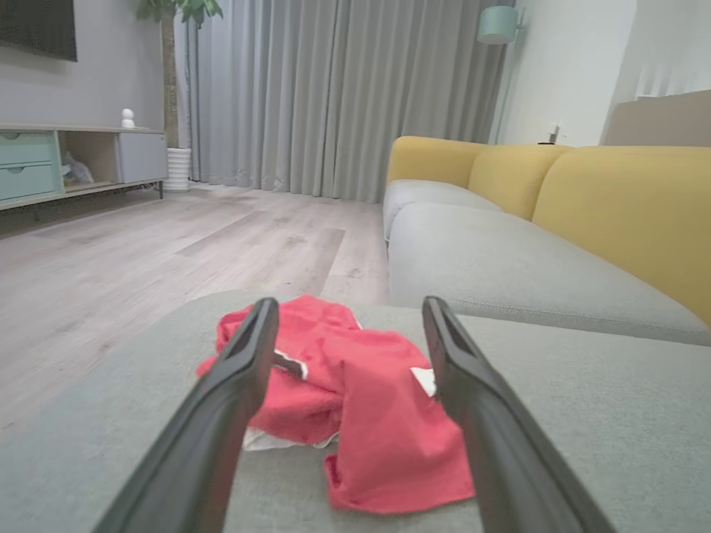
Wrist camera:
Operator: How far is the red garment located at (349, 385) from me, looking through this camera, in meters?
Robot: Approximately 0.205m.
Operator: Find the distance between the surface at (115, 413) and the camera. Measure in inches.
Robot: Estimated at 10.3in.
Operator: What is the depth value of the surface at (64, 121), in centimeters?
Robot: The depth is 214.9cm.
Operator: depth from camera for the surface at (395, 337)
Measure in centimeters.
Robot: I'd estimate 30.7cm.
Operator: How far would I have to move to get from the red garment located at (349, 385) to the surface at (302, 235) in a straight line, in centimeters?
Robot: I get 202.3cm.
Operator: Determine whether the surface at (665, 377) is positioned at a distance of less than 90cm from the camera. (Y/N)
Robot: Y.
